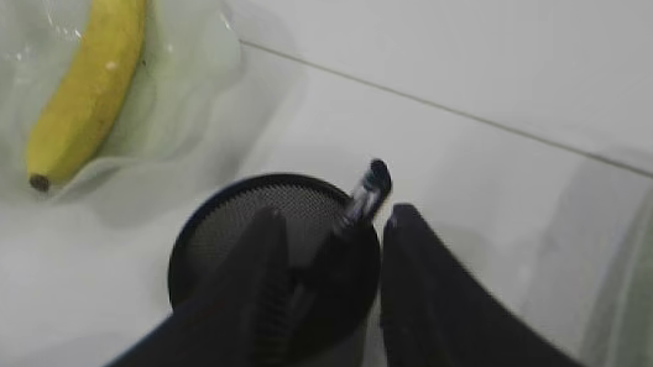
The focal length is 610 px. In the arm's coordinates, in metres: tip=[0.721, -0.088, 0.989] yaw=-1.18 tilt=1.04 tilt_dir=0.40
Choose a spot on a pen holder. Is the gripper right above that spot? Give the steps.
Pen holder: pixel (327, 342)
Going straight down, the gripper lands at: (329, 360)
Gap right in the image ≈ -0.001 m
Gap up in the image ≈ 0.005 m
Image right, in the arm's axes = (cos(yaw), sin(yaw)) = (cos(-1.18), sin(-1.18)) = (0.381, -0.925)
Image up, in the arm's axes = (-sin(yaw), cos(yaw)) = (0.925, 0.381)
Move = gap right × image right + gap up × image up = -0.001 × (0.381, -0.925) + 0.005 × (0.925, 0.381) = (0.004, 0.003) m
Goal = tip + move = (0.721, -0.088) + (0.004, 0.003) = (0.725, -0.085) m
Distance to move = √(0.004² + 0.003²) = 0.005 m
Lined up (within 0.02 m)? 0.005 < 0.02, so yes
